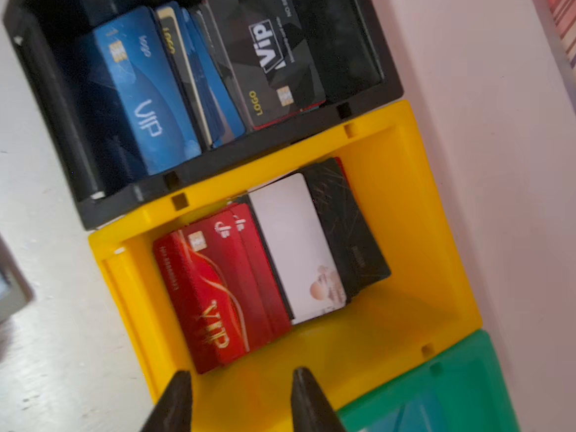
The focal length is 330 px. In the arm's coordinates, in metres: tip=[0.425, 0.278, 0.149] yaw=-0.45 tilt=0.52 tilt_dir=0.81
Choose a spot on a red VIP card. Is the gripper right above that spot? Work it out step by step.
Red VIP card: at (213, 298)
Spot straight below the gripper: (206, 288)
Offset right in the image ~ 0.004 m
Offset up in the image ~ -0.007 m
Image right, in the arm's axes = (cos(yaw), sin(yaw)) = (cos(-0.45), sin(-0.45)) = (0.900, -0.435)
Image up, in the arm's axes = (-sin(yaw), cos(yaw)) = (0.435, 0.900)
Move = offset right * image right + offset up * image up = 0.004 * (0.900, -0.435) + (-0.007) * (0.435, 0.900) = (0.001, -0.008) m
Target = tip + move = (0.425, 0.278) + (0.001, -0.008) = (0.426, 0.270) m
Length of the move = sqrt(0.001**2 + (-0.008)**2) = 0.008 m
Lined up (within 0.02 m)? 0.008 < 0.02, so yes
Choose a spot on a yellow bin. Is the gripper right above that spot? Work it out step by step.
Yellow bin: at (403, 133)
Spot straight below the gripper: (206, 288)
Offset right in the image ~ 0.092 m
Offset up in the image ~ 0.082 m
Image right, in the arm's axes = (cos(yaw), sin(yaw)) = (cos(-0.45), sin(-0.45)) = (0.900, -0.435)
Image up, in the arm's axes = (-sin(yaw), cos(yaw)) = (0.435, 0.900)
Move = offset right * image right + offset up * image up = 0.092 * (0.900, -0.435) + 0.082 * (0.435, 0.900) = (0.118, 0.034) m
Target = tip + move = (0.425, 0.278) + (0.118, 0.034) = (0.543, 0.312) m
Length of the move = sqrt(0.118**2 + 0.034**2) = 0.123 m
Lined up (within 0.02 m)? 0.123 >= 0.02, so no
